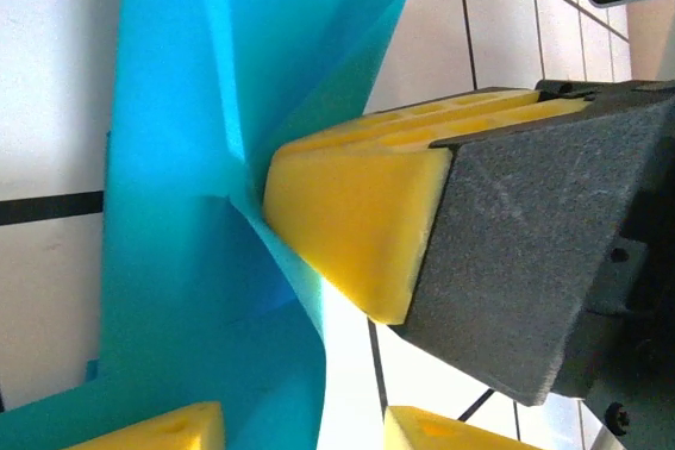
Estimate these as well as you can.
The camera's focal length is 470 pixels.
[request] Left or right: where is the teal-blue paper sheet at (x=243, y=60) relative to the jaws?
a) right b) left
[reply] b) left
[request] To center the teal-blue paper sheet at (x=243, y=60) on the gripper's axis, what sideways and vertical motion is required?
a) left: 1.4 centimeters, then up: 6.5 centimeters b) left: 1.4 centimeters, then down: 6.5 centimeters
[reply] a) left: 1.4 centimeters, then up: 6.5 centimeters
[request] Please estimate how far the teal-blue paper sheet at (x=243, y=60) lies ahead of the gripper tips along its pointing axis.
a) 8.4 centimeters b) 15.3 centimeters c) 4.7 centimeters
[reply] c) 4.7 centimeters
